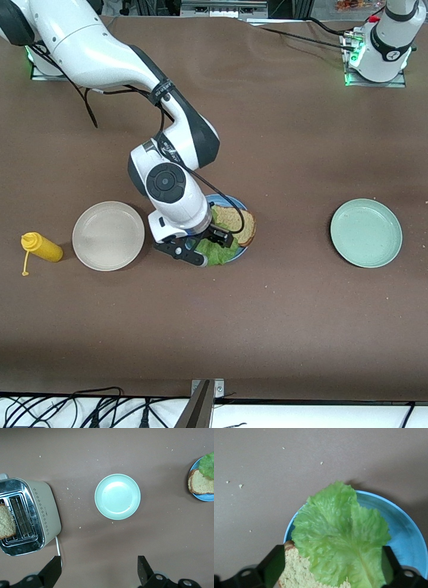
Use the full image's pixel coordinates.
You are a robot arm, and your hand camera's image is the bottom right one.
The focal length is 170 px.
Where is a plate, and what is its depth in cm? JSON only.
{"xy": [409, 536], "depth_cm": 22.0}
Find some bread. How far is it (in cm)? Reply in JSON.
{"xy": [303, 575], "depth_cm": 20.8}
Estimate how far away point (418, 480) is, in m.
0.22
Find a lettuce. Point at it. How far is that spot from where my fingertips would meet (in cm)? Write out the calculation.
Where the fingertips would meet: at (335, 550), depth ≈ 16.4 cm
Lettuce: at (340, 536), depth ≈ 16.2 cm
Forward = object depth - fingertip depth = 16.2 - 16.4 = -0.2 cm
Right of the fingertips ≈ 0.5 cm
Down from the fingertips ≈ -1.4 cm
Straight-line distance = sqrt(forward^2 + right^2 + down^2) = sqrt((-0.2)^2 + 0.5^2 + (-1.4)^2) = 1.5 cm
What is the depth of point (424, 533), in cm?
22.8
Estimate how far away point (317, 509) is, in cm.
17.0
